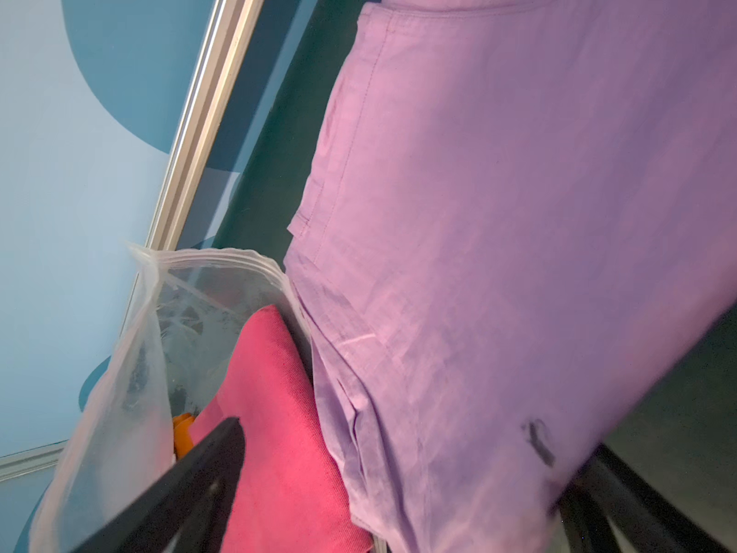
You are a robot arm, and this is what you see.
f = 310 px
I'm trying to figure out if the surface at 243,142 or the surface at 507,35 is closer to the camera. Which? surface at 507,35
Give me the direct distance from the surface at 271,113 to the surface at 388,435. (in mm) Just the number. 354
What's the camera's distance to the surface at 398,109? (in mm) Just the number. 203
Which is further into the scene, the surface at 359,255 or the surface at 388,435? surface at 359,255
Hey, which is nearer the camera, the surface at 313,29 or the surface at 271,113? surface at 313,29
